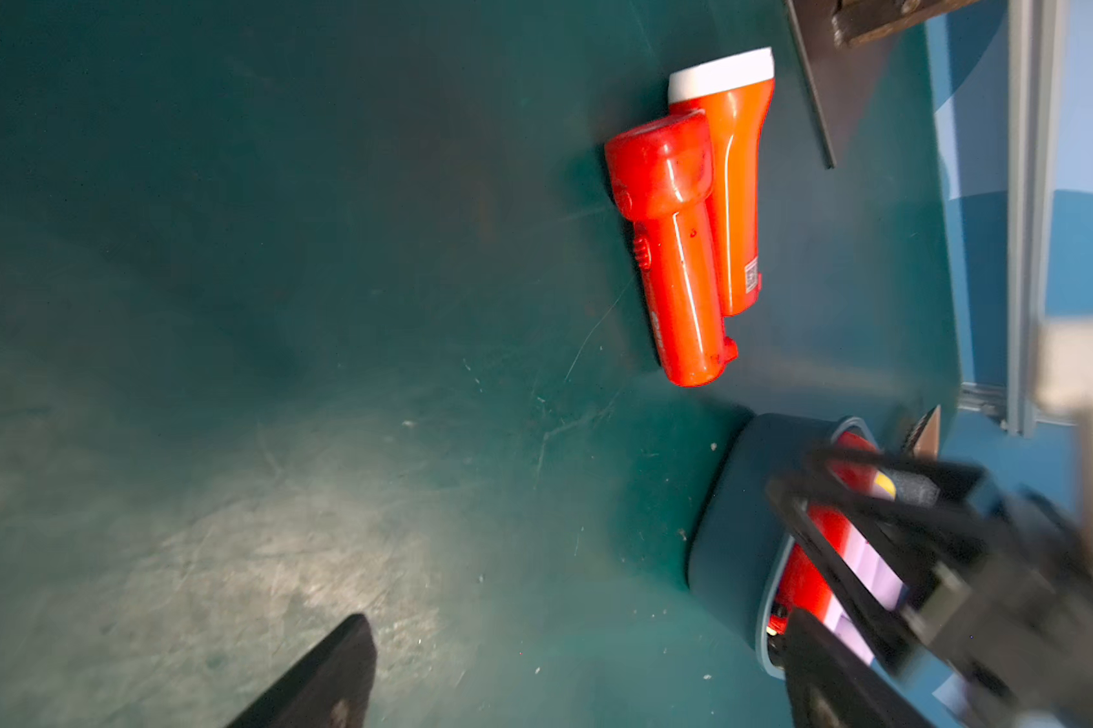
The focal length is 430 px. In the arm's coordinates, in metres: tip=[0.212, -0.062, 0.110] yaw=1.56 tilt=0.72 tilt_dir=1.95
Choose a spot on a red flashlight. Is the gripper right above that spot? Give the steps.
Red flashlight: pixel (659, 159)
Spot straight below the gripper: (420, 457)
Offset right in the picture ~ 0.090 m
Offset up in the picture ~ 0.106 m
Picture right, in the arm's axes = (cos(yaw), sin(yaw)) = (cos(1.56), sin(1.56)) = (0.011, 1.000)
Picture up, in the arm's axes = (-sin(yaw), cos(yaw)) = (-1.000, 0.011)
Move = offset right * picture right + offset up * picture up = 0.090 * (0.011, 1.000) + 0.106 * (-1.000, 0.011) = (-0.105, 0.091) m
Goal = tip + move = (0.212, -0.062) + (-0.105, 0.091) = (0.107, 0.029) m
Length of the move = sqrt((-0.105)**2 + 0.091**2) = 0.139 m
Lined up (within 0.02 m)? 0.139 >= 0.02, so no
